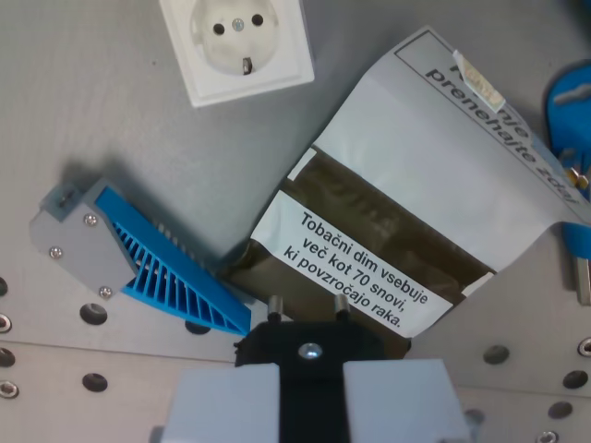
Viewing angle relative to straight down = 26°
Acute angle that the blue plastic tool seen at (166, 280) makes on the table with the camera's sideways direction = 48°
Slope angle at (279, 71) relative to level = 3°
